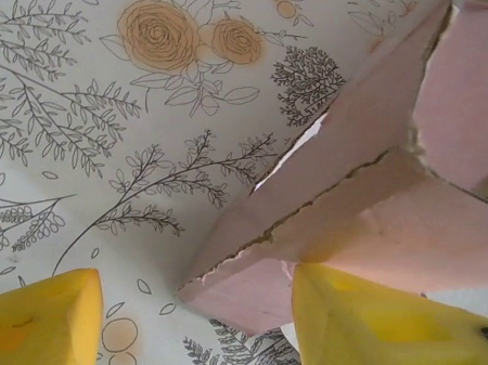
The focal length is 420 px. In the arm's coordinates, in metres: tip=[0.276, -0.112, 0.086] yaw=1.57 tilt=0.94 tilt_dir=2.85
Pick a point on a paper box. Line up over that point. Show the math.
Paper box: pixel (407, 194)
Where the gripper would land: (128, 303)
Error right in the picture ≈ 0.020 m
Error up in the picture ≈ 0.011 m
Picture right, in the arm's axes = (cos(yaw), sin(yaw)) = (cos(1.57), sin(1.57)) = (0.001, 1.000)
Picture up, in the arm's axes = (-sin(yaw), cos(yaw)) = (-1.000, 0.001)
Move = error right × picture right + error up × picture up = 0.020 × (0.001, 1.000) + 0.011 × (-1.000, 0.001) = (-0.011, 0.020) m
Target = tip + move = (0.276, -0.112) + (-0.011, 0.020) = (0.265, -0.092) m
Distance to move = √((-0.011)² + 0.020²) = 0.023 m
Already lined up (within 0.02 m)? 0.023 ≥ 0.02, so no
